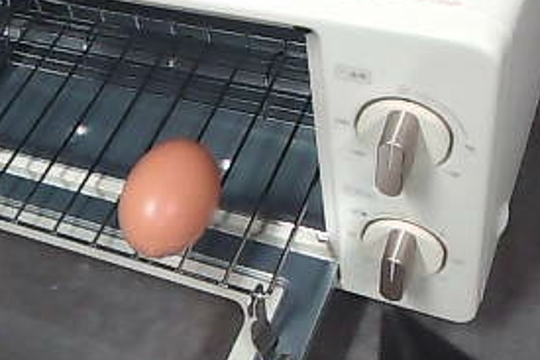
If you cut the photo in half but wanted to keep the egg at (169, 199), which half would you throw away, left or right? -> right
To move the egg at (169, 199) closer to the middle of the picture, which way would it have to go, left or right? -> right
